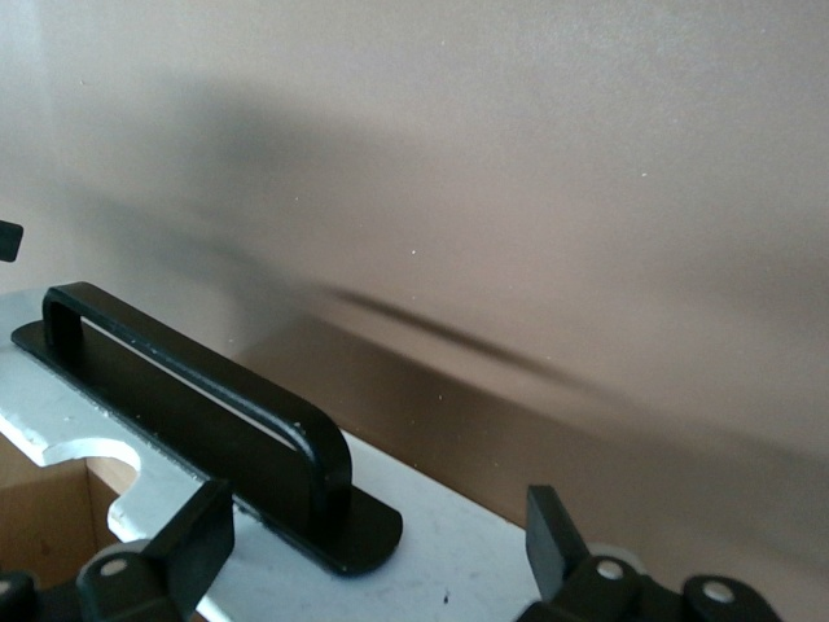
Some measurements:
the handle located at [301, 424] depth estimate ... 156 millimetres
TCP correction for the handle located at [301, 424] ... 26 millimetres to the left and 26 millimetres up
